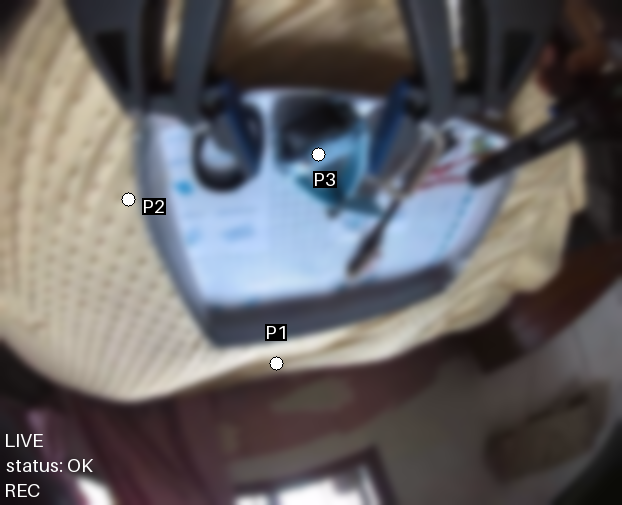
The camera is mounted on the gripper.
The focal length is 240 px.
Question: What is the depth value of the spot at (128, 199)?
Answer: It's about 128mm away.

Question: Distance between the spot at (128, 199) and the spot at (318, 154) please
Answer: Straight line: 132mm.

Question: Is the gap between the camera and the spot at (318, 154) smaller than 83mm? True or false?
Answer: false

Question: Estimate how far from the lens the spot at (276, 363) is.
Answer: Estimated at 568mm.

